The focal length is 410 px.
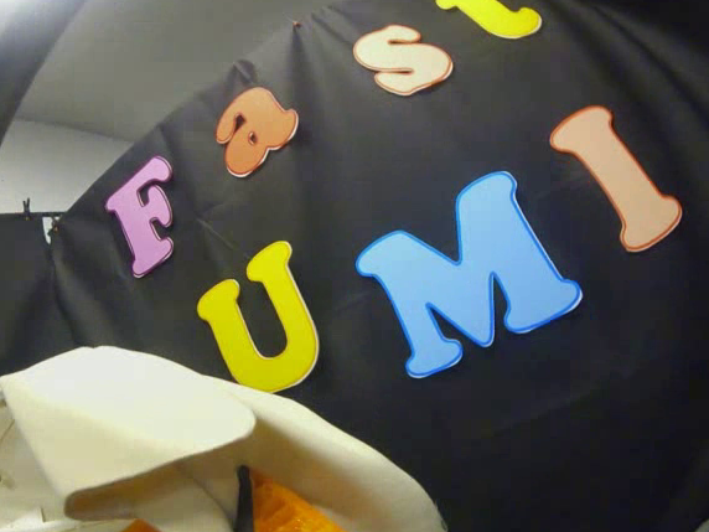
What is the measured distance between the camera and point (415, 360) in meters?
0.71

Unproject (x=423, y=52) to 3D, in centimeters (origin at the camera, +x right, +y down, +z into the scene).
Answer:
(18.5, -51.5, 74.5)

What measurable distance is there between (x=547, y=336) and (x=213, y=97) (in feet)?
3.30

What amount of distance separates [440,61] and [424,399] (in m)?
0.76

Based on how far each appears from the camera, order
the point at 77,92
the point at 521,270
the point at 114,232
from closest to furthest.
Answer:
the point at 521,270, the point at 114,232, the point at 77,92

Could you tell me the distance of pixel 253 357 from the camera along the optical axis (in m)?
0.82

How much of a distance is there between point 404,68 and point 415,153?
0.23m

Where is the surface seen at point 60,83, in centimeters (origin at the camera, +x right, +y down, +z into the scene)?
(-162.5, -133.1, 167.5)

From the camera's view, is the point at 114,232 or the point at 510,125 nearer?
the point at 510,125

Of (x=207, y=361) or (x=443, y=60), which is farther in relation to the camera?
(x=207, y=361)

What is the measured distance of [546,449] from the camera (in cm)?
61.7

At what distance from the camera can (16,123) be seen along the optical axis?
5.566 ft

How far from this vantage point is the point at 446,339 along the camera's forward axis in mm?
697

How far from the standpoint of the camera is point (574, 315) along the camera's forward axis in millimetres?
623

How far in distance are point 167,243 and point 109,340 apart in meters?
0.38

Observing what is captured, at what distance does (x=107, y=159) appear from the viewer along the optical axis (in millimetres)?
2267

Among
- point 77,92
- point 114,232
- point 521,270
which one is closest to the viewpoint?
point 521,270

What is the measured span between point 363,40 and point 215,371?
95.0cm

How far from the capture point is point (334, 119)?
2.663ft

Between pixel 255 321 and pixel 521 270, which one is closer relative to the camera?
pixel 521 270

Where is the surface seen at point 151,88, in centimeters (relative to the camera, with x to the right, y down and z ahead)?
(-120.6, -136.0, 211.9)

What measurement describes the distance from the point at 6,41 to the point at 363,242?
0.72 metres

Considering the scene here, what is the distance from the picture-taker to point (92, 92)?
6.191ft
